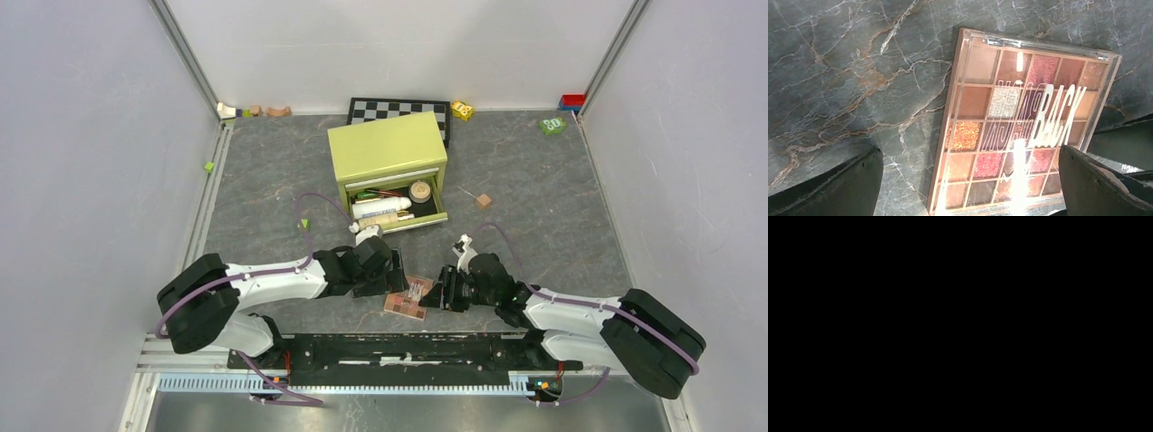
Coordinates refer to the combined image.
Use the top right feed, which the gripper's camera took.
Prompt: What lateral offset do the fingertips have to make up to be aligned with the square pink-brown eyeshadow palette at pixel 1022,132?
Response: right by 0.032m

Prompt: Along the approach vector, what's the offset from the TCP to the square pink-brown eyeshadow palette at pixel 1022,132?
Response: 0.030m

